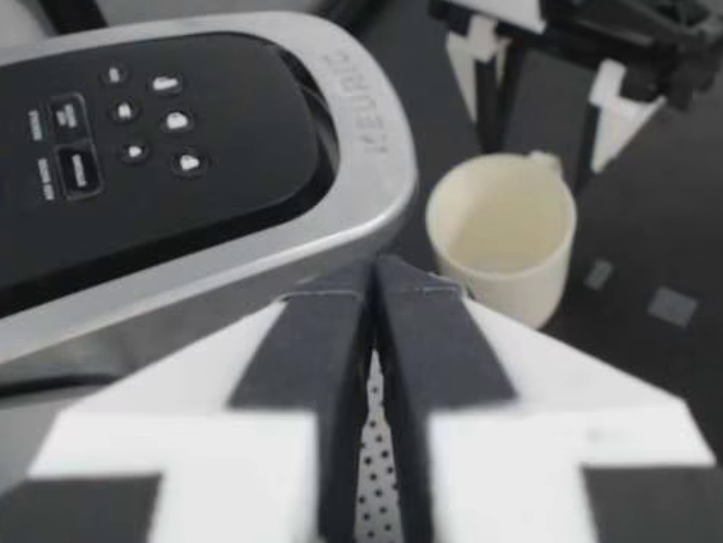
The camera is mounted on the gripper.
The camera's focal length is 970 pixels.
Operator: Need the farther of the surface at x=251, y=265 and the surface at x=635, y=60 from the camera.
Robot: the surface at x=635, y=60
